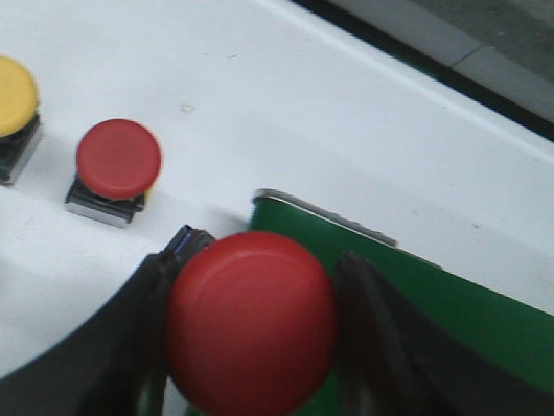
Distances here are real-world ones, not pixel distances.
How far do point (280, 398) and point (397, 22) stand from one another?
331 millimetres

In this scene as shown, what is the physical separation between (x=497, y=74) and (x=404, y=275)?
8.25 inches

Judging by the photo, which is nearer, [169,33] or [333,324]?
[333,324]

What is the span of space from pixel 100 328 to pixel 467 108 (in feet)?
1.292

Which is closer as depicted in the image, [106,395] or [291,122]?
[106,395]

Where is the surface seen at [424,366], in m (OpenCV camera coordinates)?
(0.022, 0.023, 0.079)

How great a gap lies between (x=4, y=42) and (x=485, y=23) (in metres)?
0.303

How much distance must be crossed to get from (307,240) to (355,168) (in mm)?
124

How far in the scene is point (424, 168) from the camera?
15.27 inches

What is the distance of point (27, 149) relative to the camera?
268 millimetres

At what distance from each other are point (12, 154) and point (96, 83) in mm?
77

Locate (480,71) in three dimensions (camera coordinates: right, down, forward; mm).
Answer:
(157, -106, 399)

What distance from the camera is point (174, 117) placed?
1.044ft

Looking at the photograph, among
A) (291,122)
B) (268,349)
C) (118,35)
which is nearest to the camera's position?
(268,349)

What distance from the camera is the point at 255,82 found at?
1.138 ft

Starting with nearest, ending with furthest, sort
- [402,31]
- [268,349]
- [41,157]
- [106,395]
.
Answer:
1. [106,395]
2. [268,349]
3. [41,157]
4. [402,31]

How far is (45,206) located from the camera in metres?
0.278

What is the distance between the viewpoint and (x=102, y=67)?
307 millimetres

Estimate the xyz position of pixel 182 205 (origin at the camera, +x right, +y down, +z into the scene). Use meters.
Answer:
(-0.057, -0.002, 0.309)

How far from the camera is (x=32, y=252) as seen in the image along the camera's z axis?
27.0cm

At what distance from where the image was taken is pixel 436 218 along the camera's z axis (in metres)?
0.381

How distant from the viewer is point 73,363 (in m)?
0.075

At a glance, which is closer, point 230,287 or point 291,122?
point 230,287
